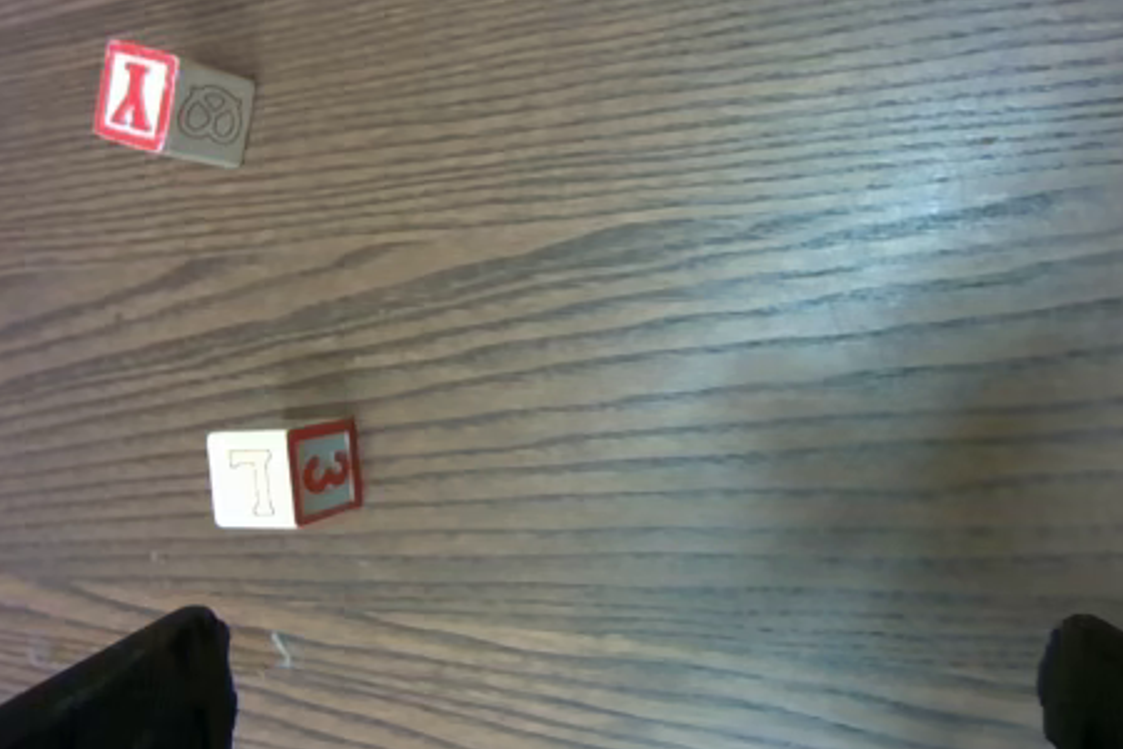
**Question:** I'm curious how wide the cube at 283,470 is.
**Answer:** Just about 2.8 cm.

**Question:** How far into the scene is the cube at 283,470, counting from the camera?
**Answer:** Around 23.3 cm.

